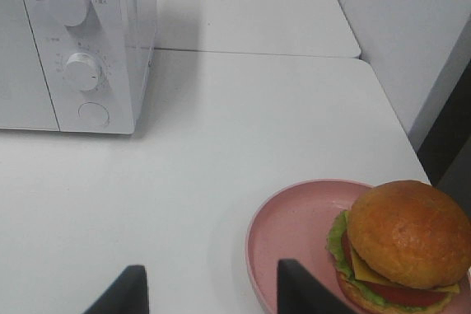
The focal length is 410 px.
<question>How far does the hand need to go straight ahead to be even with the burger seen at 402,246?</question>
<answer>17.7 centimeters more.</answer>
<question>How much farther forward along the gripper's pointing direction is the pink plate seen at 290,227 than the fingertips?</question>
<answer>28.5 centimeters forward.</answer>
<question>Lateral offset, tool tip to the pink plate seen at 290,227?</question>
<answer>Just about 9.3 centimeters right.</answer>
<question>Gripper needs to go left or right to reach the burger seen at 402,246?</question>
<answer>My answer: right.</answer>
